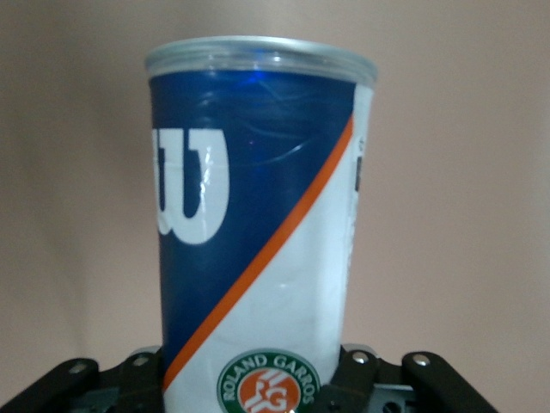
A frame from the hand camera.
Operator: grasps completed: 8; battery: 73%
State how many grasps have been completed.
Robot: 8 grasps have been completed.
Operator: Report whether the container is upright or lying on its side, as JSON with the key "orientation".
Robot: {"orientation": "upright"}
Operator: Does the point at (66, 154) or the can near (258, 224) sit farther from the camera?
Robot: point at (66, 154)
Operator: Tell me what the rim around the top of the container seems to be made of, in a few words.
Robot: Shiny silver metal, perhaps under clear plastic
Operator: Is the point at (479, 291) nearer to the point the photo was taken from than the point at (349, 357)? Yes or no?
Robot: No.
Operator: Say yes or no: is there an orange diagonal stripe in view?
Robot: Yes, an orange stripe runs diagonally across the container.
